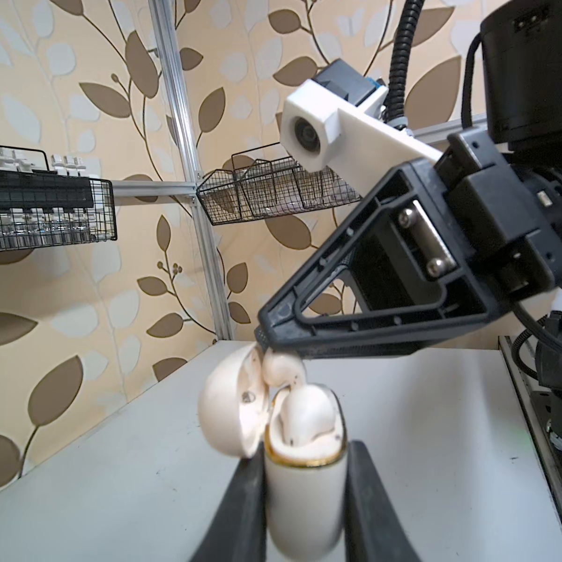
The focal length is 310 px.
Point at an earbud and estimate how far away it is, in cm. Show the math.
Location: (308, 412)
Edges: (280, 418), (333, 410)
Span in pixels = √((333 - 280)² + (418 - 410)²) = 54 px
Actual span ≈ 1.4 cm
Distance = focal length × actual span / span in pixels = 310 × 1.4 / 54 = 8.0 cm
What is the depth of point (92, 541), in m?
0.361
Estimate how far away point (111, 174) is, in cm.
67.9
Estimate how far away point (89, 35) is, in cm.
65.1
